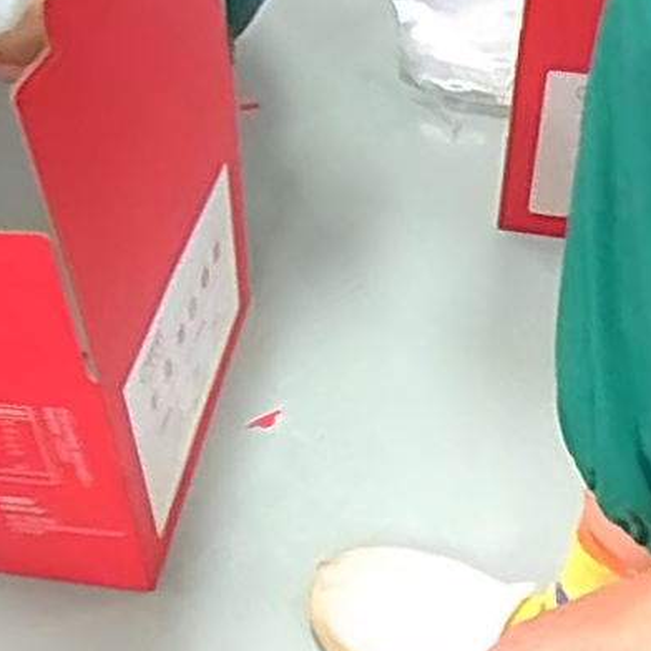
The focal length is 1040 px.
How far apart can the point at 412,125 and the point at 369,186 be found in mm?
118

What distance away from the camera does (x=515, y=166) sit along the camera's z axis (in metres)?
0.94

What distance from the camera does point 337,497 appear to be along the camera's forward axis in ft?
2.50

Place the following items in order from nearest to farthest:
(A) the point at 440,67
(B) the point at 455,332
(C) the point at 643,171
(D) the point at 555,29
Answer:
1. (C) the point at 643,171
2. (D) the point at 555,29
3. (B) the point at 455,332
4. (A) the point at 440,67

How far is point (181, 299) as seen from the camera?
689mm

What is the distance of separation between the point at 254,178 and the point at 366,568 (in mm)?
520

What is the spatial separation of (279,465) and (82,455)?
206 millimetres

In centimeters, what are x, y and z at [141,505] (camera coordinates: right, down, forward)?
(-11.4, 11.2, 64.2)

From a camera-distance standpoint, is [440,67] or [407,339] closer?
[407,339]

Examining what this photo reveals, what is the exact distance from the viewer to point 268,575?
2.288 ft

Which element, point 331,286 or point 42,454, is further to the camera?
point 331,286

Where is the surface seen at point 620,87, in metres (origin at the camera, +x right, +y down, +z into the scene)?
(0.116, -0.093, 0.407)

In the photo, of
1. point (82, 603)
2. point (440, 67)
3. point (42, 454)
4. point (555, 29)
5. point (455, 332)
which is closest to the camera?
point (42, 454)

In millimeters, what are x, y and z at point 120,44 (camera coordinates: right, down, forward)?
(-111, -152, 564)

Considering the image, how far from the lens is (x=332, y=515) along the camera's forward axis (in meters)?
0.74

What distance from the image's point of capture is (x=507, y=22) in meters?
1.15

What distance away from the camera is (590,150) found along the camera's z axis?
0.43m

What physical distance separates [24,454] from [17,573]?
0.14m

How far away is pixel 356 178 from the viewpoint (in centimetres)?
110.6

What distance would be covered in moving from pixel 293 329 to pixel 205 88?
268 millimetres

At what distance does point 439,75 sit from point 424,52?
31mm

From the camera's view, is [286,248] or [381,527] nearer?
[381,527]

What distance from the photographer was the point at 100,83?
56.1 centimetres
